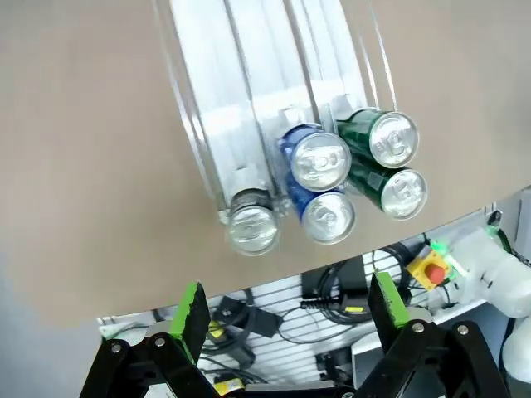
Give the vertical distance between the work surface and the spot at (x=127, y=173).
Its height is 0 cm.

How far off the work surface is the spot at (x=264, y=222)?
Its height is 13 cm.

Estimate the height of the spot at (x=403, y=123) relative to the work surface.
Its height is 14 cm.

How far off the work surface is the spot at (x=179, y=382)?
Its height is 33 cm.

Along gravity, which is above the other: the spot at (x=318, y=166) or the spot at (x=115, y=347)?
The spot at (x=115, y=347) is higher.

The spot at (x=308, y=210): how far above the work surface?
It's 14 cm up.

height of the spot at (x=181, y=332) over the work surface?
It's 30 cm up.

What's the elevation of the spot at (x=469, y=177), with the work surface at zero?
Its height is 0 cm.

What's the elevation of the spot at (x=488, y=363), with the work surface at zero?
Its height is 35 cm.

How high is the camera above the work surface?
The camera is at 39 cm.

